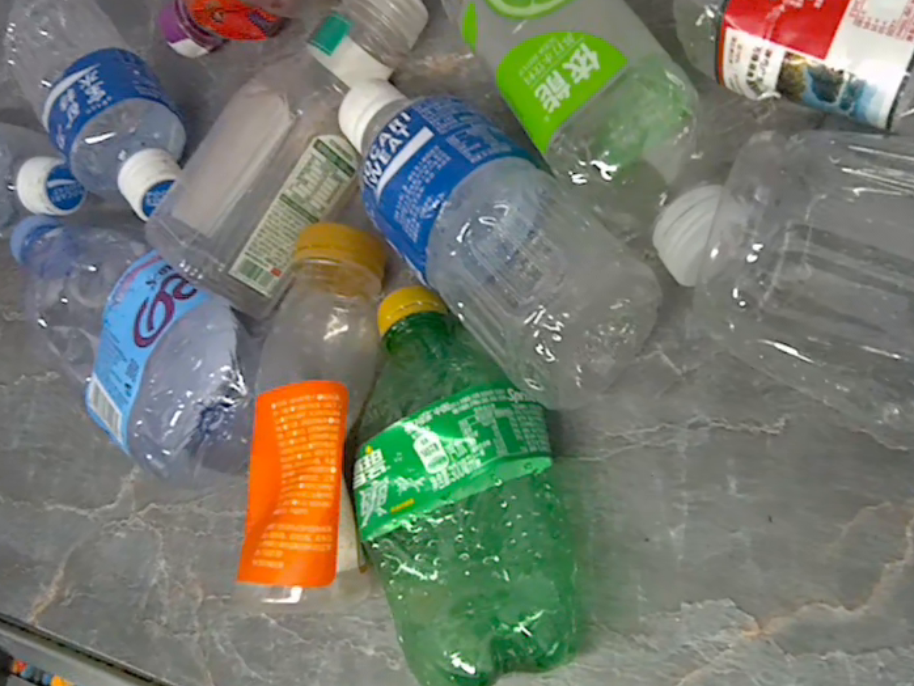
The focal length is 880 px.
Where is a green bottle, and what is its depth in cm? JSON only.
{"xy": [468, 540], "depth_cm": 31.9}
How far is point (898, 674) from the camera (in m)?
0.282
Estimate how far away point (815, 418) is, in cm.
31.2
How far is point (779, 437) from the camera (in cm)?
31.7
